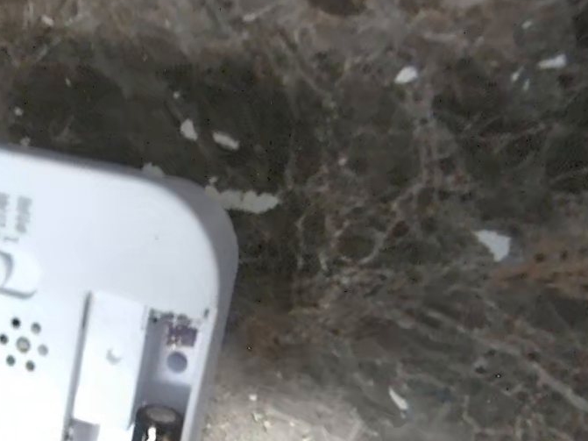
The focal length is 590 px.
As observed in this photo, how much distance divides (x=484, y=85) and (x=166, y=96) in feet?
0.232

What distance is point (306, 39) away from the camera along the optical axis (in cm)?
14.7

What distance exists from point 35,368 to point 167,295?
2.9 cm

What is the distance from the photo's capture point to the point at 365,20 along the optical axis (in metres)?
0.148

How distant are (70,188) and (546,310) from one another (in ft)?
0.364

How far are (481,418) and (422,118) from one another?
0.222 feet

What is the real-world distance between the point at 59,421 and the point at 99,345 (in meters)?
0.016

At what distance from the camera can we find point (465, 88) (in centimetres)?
14.9

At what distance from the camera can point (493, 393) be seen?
153 millimetres

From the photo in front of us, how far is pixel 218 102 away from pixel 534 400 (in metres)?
0.099

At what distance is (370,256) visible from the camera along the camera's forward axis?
150 millimetres

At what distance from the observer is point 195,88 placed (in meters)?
0.146

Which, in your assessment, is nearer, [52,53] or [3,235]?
[3,235]

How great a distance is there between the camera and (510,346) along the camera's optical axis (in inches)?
6.01

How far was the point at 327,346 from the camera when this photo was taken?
15.1 cm

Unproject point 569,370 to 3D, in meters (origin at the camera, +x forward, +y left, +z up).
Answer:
(0.153, -0.060, -0.034)

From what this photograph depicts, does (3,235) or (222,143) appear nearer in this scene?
(3,235)

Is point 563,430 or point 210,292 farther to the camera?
point 563,430

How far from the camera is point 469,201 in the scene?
15.1 cm

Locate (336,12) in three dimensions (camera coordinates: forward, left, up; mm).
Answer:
(147, -7, 43)

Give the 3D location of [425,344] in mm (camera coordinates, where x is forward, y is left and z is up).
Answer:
(152, -30, -29)
